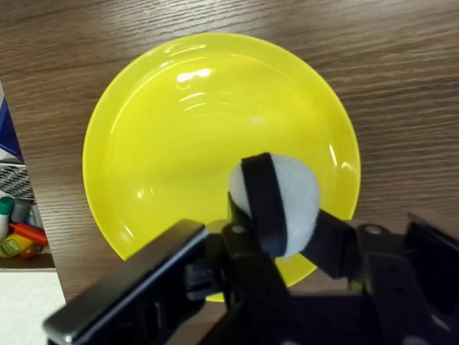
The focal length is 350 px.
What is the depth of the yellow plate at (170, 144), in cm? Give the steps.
Physical span ≈ 18.5 cm
Edge pixels: (82, 160), (346, 113)
Apparent span = √((346 − 82)² + (160 − 113)²) = 268 px
Depth = focal length × physical span ÷ apparent span = 350 × 18.5 ÷ 268 = 24.2 cm
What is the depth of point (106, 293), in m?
0.094
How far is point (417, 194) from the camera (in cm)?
25.3
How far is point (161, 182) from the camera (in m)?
0.271
